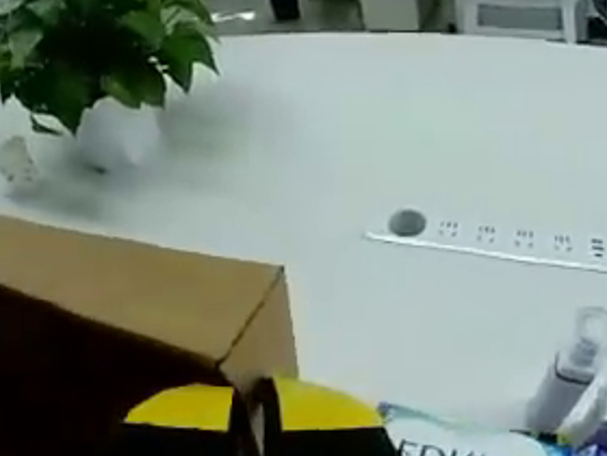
The range from the camera to the surface at 556,315 is 14.4 in.
Seen from the camera, the flush power strip at 497,239 lies at a depth of 17.6 in.
Seen from the camera, the white table at 579,170 lies at a depth of 19.6 in.
